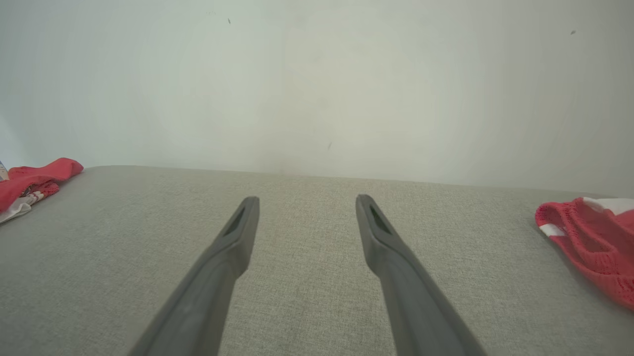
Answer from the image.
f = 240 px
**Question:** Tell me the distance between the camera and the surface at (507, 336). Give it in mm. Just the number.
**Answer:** 159

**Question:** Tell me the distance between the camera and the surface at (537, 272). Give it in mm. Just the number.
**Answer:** 201

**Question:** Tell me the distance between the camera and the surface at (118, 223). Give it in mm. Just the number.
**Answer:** 293

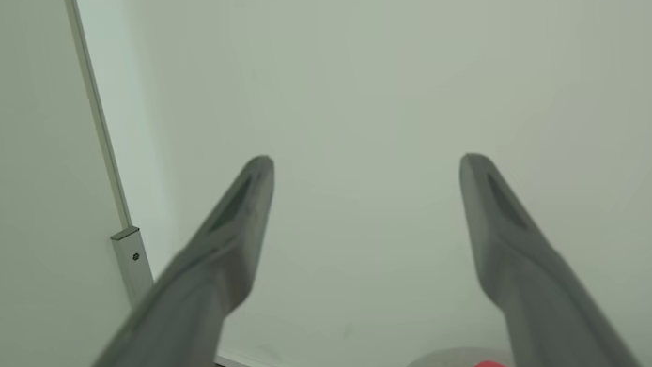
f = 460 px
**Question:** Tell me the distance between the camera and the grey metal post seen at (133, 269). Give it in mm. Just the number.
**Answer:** 821

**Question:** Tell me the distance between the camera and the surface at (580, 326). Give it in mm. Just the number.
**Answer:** 66

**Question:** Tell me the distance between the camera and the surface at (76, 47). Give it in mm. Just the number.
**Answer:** 704

